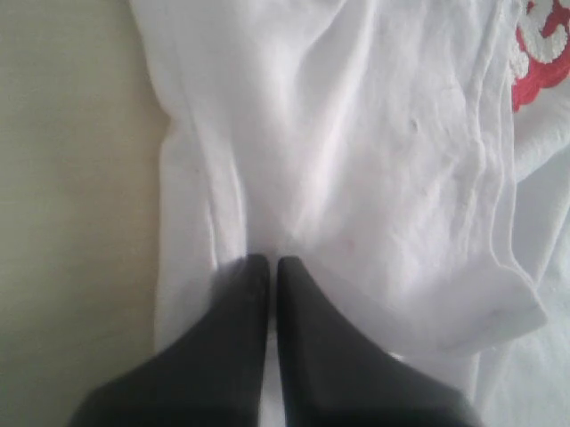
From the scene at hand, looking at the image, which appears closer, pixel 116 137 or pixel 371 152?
pixel 116 137

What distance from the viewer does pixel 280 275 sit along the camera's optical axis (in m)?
0.103

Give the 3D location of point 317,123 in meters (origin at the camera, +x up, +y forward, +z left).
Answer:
(0.023, 0.142, -0.011)

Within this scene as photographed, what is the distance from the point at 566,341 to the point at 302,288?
0.201m

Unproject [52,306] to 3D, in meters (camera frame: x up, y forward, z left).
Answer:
(-0.025, 0.098, 0.051)

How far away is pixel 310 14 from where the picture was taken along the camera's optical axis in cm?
14.4

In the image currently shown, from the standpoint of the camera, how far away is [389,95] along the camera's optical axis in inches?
6.42

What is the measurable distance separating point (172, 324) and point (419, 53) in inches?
5.28

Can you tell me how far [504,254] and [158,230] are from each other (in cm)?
14.9

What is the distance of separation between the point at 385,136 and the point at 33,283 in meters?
0.118

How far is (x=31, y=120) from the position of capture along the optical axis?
0.100 meters

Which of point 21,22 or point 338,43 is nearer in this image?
point 21,22

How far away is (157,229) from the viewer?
114 millimetres

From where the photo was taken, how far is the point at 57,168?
0.102 m

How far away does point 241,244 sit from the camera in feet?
0.416

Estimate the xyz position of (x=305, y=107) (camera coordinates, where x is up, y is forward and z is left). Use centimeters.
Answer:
(2.8, 14.0, -0.7)

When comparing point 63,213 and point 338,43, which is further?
point 338,43

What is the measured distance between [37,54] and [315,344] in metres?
0.089

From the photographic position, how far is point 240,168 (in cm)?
12.8

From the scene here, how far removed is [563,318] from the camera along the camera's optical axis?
22.6 cm
